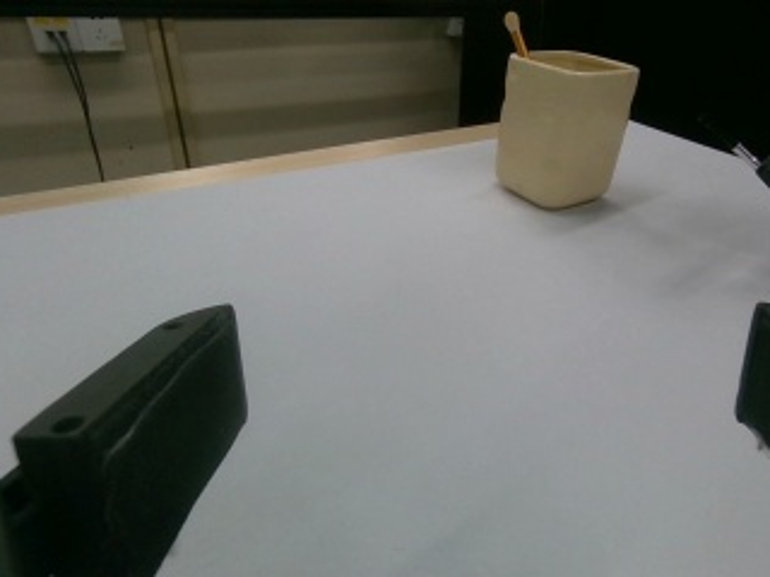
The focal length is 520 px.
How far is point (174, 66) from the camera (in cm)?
132.4
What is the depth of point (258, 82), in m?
1.468
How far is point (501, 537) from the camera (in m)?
0.191
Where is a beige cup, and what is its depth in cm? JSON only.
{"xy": [571, 90], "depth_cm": 37.6}
